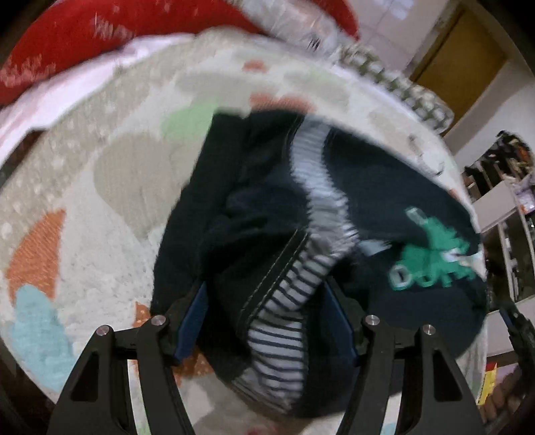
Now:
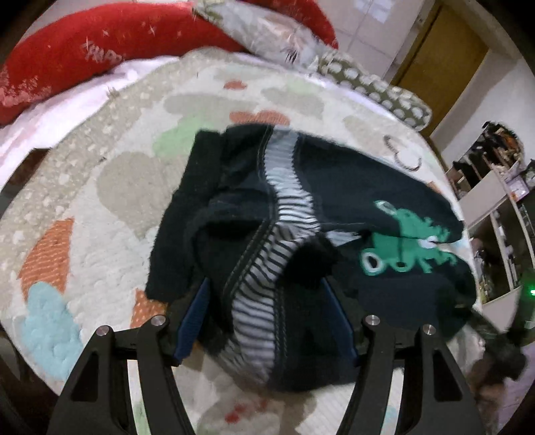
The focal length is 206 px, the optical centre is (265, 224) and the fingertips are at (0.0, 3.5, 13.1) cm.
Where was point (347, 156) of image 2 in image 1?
[375, 155]
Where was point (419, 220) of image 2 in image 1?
[443, 231]
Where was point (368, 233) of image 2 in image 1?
[400, 245]
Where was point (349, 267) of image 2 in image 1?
[375, 279]
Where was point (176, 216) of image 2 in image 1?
[186, 215]
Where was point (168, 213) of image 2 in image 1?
[176, 210]
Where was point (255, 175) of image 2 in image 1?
[281, 170]
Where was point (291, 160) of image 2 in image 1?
[321, 155]
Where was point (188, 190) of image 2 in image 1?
[202, 183]
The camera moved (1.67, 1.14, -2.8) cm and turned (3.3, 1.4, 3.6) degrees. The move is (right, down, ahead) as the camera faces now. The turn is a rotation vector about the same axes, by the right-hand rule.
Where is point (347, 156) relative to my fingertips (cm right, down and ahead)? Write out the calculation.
Same point in image 1: (375, 155)
Lens distortion: too large to triangulate
Depth ≈ 25.5 cm
Right of the camera ≈ 11.2 cm
Down from the camera ≈ -9.4 cm
From the fingertips = (right, down, depth) - fingertips = (11.2, -9.4, 25.5) - (0.0, 3.5, 13.1) = (11.2, -12.9, 12.4) cm
Between the fingers? no
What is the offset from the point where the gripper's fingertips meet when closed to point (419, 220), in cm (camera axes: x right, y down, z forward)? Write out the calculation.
Same point in image 1: (443, 231)
Lens distortion: too large to triangulate
Depth ≈ 22.4 cm
Right of the camera ≈ 21.0 cm
Down from the camera ≈ -0.6 cm
From the fingertips = (right, down, depth) - fingertips = (21.0, -0.6, 22.4) - (0.0, 3.5, 13.1) = (21.0, -4.1, 9.3) cm
Between the fingers? no
